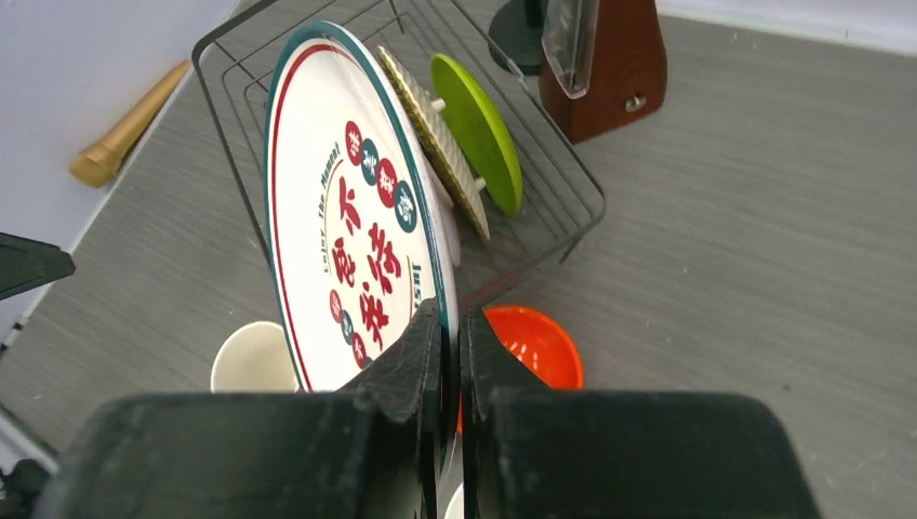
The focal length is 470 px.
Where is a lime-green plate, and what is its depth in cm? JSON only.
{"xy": [473, 118], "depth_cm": 35.8}
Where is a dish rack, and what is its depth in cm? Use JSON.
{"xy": [422, 27], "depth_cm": 57.5}
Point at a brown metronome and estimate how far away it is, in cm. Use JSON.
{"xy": [600, 96], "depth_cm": 42.2}
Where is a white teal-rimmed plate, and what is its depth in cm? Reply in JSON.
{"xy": [361, 265], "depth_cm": 20.6}
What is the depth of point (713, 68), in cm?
46.4
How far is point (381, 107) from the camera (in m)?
0.150
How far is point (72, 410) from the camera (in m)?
0.518
